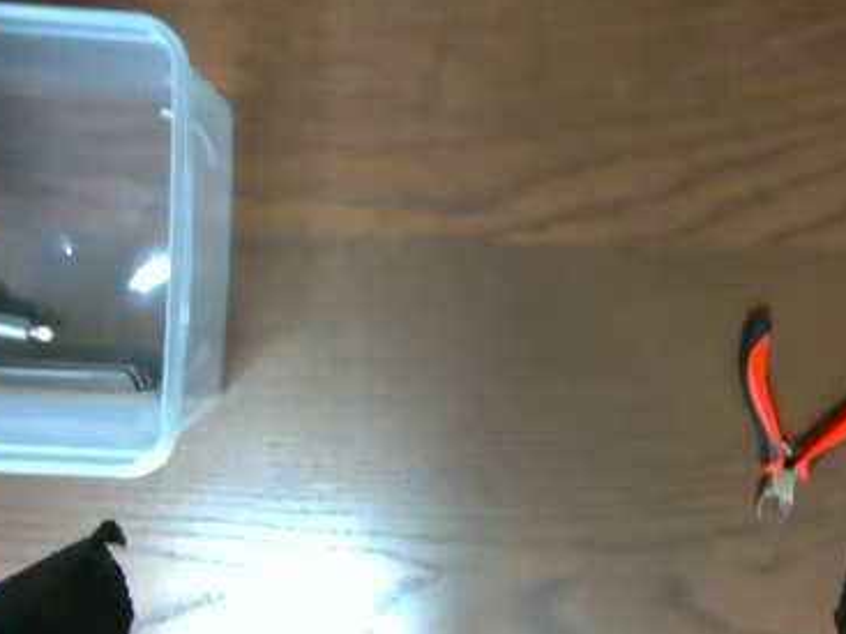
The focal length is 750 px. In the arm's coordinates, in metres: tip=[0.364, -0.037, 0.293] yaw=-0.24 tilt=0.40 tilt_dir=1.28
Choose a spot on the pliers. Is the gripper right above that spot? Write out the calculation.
Pliers: at (789, 459)
Where the gripper would land: (467, 372)
Offset right in the image ≈ 0.173 m
Offset up in the image ≈ -0.046 m
Image right, in the arm's axes = (cos(yaw), sin(yaw)) = (cos(-0.24), sin(-0.24)) = (0.971, -0.238)
Image up, in the arm's axes = (-sin(yaw), cos(yaw)) = (0.238, 0.971)
Move = offset right × image right + offset up × image up = 0.173 × (0.971, -0.238) + (-0.046) × (0.238, 0.971) = (0.157, -0.086) m
New position = tip + move = (0.364, -0.037) + (0.157, -0.086) = (0.521, -0.123) m
Distance to move = √(0.157² + (-0.086)²) = 0.179 m
Lined up (within 0.02 m)? 0.179 ≥ 0.02, so no
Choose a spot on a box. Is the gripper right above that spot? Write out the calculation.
Box: at (81, 153)
Where the gripper would land: (467, 372)
Offset right in the image ≈ -0.203 m
Offset up in the image ≈ 0.116 m
Image right, in the arm's axes = (cos(yaw), sin(yaw)) = (cos(-0.24), sin(-0.24)) = (0.971, -0.238)
Image up, in the arm's axes = (-sin(yaw), cos(yaw)) = (0.238, 0.971)
Move = offset right × image right + offset up × image up = -0.203 × (0.971, -0.238) + 0.116 × (0.238, 0.971) = (-0.170, 0.161) m
New position = tip + move = (0.364, -0.037) + (-0.170, 0.161) = (0.194, 0.124) m
Distance to move = √((-0.170)² + 0.161²) = 0.234 m
Lined up (within 0.02 m)? 0.234 ≥ 0.02, so no
